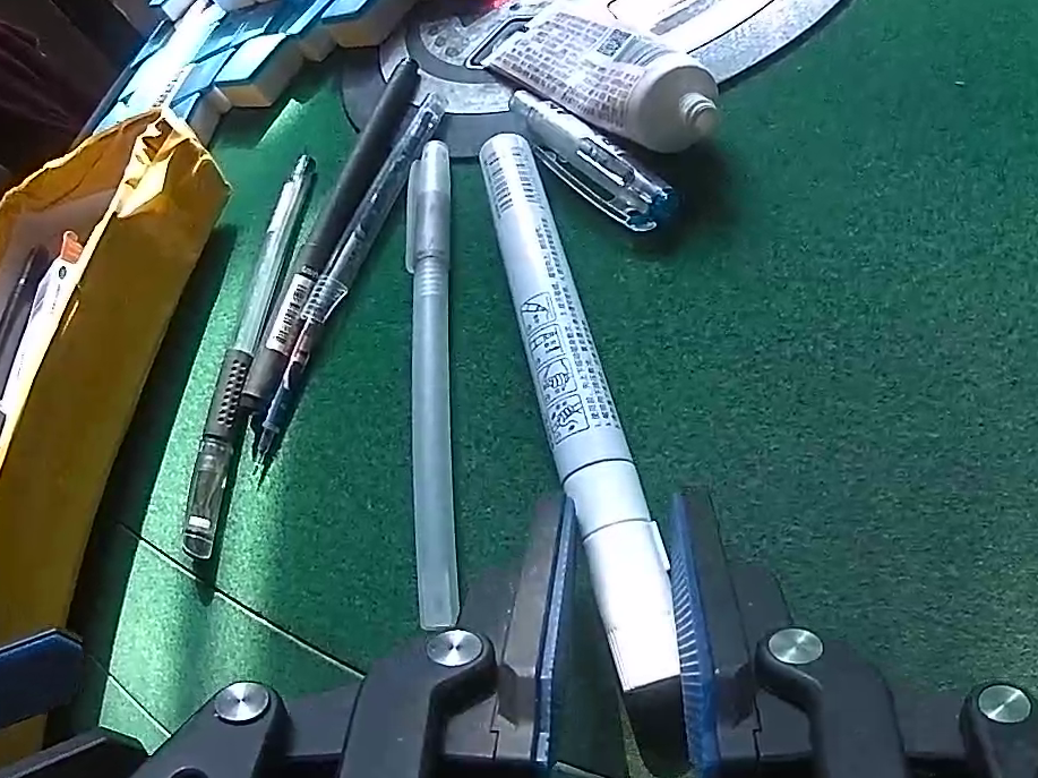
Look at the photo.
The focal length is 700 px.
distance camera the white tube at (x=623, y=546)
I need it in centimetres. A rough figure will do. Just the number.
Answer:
12
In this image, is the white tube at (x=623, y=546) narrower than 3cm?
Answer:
yes
